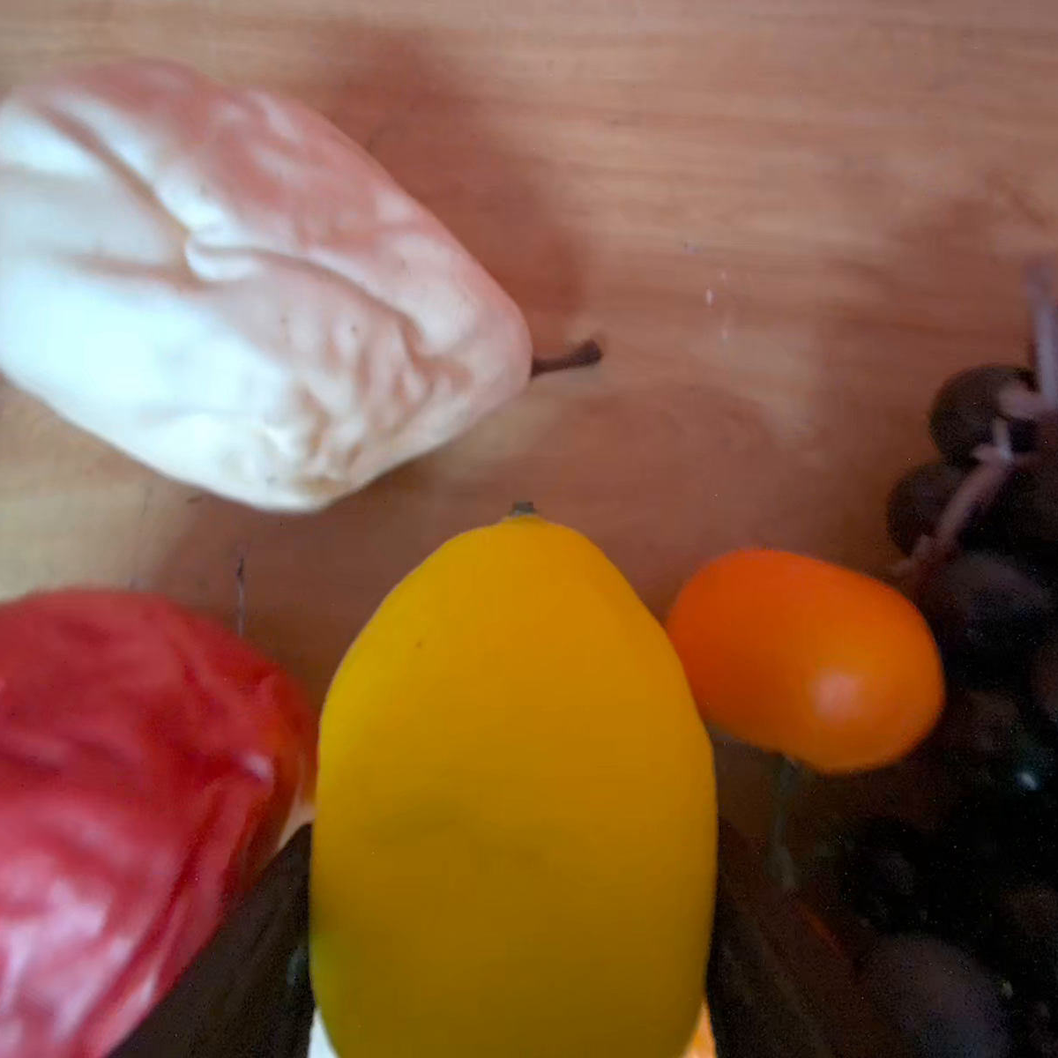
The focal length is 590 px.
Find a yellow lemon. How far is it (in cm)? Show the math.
Location: (512, 778)
Endpoints: (316, 784), (714, 784)
Size in the image = 714 - 316 = 398 px
True size ~ 5.3 cm
Depth = focal length * true size / size in the image = 590 * 5.3 / 398 = 7.9 cm
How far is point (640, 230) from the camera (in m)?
0.140
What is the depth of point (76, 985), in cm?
7.6
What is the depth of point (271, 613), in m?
0.139
